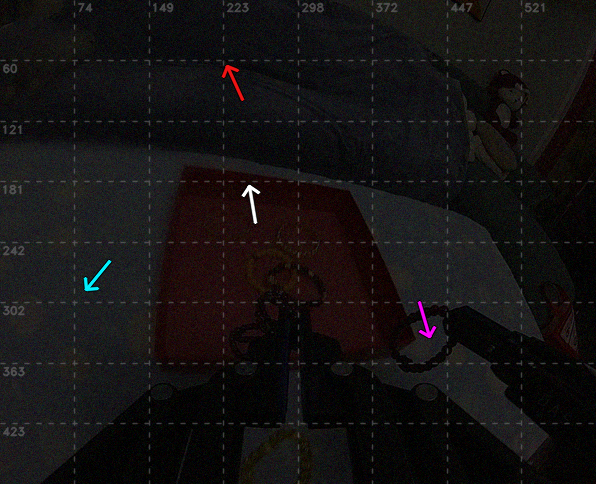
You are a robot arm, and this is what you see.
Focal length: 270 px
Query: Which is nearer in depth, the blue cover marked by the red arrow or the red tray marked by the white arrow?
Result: the red tray
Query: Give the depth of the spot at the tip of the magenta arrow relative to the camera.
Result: approx. 12.8in
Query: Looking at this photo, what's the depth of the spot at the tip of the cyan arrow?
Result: approx. 8.4in
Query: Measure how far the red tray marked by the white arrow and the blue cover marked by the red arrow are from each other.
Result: approx. 35.5in
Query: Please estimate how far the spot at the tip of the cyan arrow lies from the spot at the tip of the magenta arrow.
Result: approx. 16.4in
